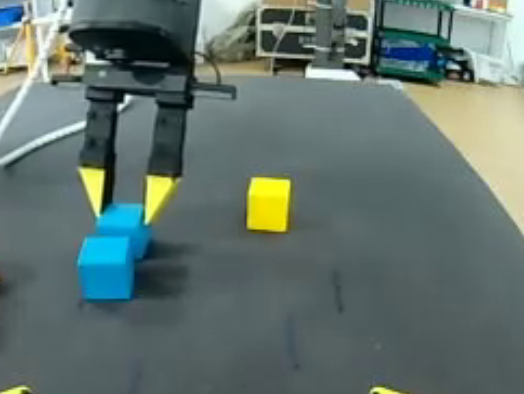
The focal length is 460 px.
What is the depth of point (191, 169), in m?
0.44
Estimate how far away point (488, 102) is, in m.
3.26
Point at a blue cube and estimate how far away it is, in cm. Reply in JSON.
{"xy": [105, 260], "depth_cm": 27.1}
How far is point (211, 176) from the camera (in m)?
0.43
